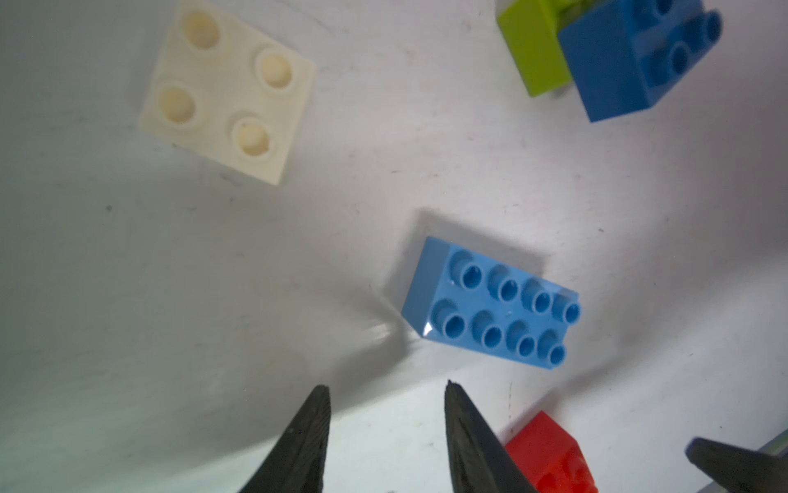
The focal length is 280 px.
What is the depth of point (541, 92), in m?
0.11
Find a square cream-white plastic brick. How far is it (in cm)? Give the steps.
Pixel: (228, 91)
Endpoints: (204, 156), (254, 28)
Apparent size = sqrt((254 - 204)^2 + (156 - 28)^2) = 137 px
Real size: about 3.1 cm
Depth = focal length * real size / apparent size = 280 * 3.1 / 137 = 6.3 cm
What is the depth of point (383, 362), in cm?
11.0
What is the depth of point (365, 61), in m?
0.09
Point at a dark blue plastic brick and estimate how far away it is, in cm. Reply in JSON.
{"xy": [640, 59], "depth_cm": 8.0}
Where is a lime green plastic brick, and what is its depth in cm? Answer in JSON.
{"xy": [532, 47], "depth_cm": 9.9}
